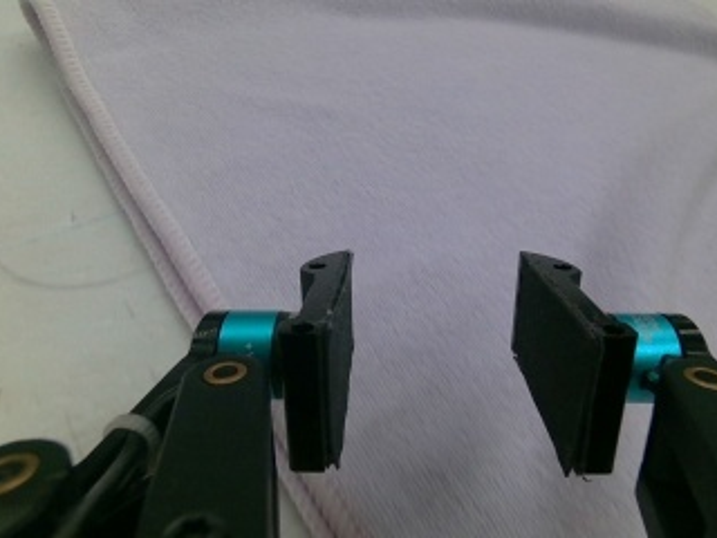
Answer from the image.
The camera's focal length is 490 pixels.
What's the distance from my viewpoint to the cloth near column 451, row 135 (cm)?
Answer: 19.6 cm
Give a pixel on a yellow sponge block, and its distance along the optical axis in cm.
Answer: yellow sponge block not found
